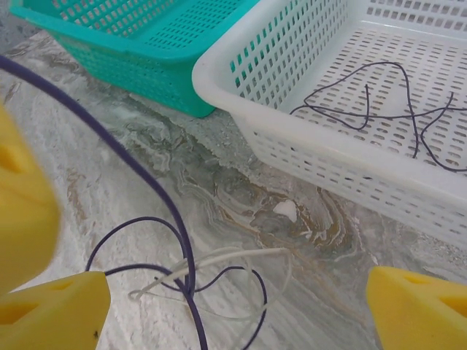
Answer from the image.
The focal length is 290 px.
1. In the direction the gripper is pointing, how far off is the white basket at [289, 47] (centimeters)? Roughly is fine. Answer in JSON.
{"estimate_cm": 24}
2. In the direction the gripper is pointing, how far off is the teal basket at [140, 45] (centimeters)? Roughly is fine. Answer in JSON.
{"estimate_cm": 18}
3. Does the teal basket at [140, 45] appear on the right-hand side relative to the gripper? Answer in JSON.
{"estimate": false}
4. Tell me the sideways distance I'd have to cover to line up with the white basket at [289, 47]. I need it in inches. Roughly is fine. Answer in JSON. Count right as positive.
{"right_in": 2}
